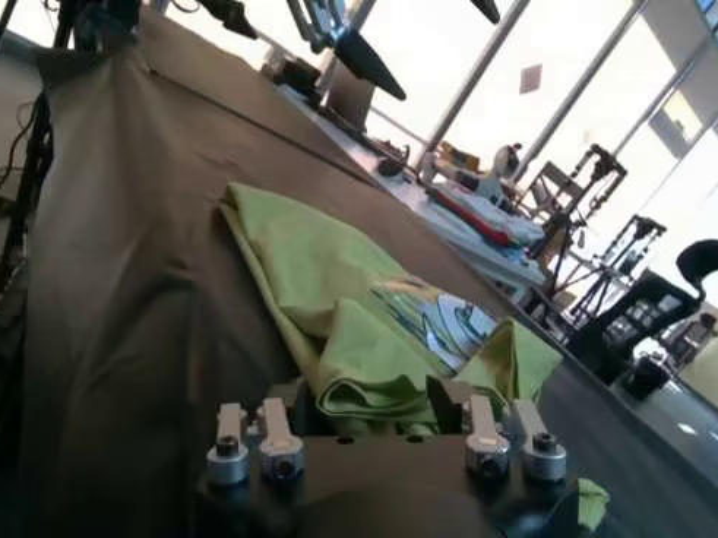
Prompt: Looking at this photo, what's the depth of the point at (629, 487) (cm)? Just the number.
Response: 38.0

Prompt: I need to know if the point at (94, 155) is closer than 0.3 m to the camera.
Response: No

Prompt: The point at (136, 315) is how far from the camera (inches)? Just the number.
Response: 8.9

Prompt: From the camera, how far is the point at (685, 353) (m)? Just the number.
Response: 6.280

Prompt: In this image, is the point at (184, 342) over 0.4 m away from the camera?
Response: No

